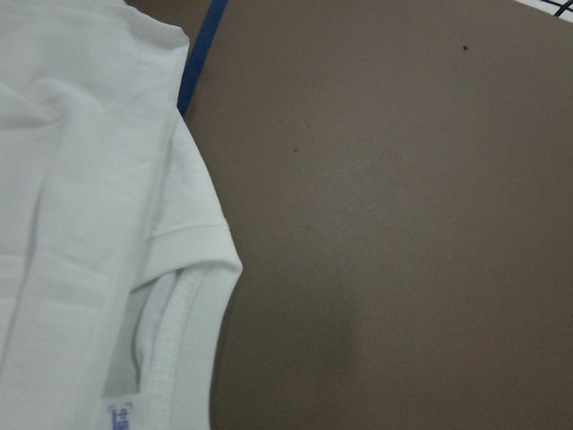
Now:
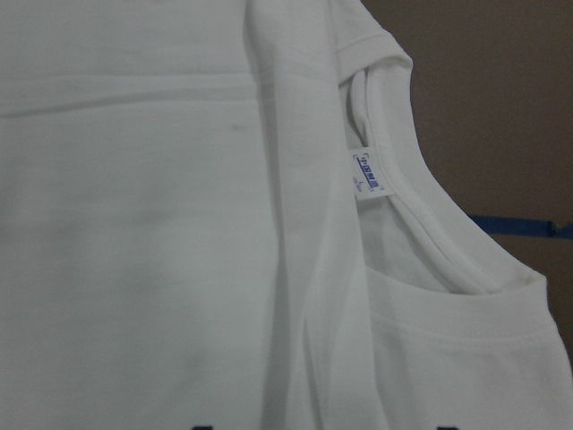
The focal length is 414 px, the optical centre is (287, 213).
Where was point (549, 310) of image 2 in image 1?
out of view
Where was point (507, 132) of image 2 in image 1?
[329, 376]
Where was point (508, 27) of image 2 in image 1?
[379, 223]
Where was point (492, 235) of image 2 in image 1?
out of view
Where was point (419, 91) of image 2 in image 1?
[239, 306]
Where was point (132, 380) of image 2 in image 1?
out of view
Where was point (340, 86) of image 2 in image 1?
[135, 291]
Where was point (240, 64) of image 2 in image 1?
[14, 246]
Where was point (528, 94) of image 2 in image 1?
[373, 322]
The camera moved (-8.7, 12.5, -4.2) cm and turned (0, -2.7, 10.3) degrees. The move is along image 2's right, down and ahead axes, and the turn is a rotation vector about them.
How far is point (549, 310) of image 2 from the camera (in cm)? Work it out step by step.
Same point in image 1: out of view, so can't triangulate
Depth ~ 20.4 cm
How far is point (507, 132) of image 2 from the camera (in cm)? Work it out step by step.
Same point in image 1: (329, 376)
Lens distortion: small
Without the rotation = (329, 376) rotated by (0, 2.7, -10.3) degrees = (377, 365)
Disparity in y = 365 - 132 = 233 px
Pixels from centre = 365 - 213 = 152 px
Depth = (focal length * move down - pixels from centre * move ahead) / disparity = (414 * 12.5 - 152 * (-4.2)) / 233 = (5175 - (-638.4)) / 233 = 5813.4 / 233 = 25.0 cm
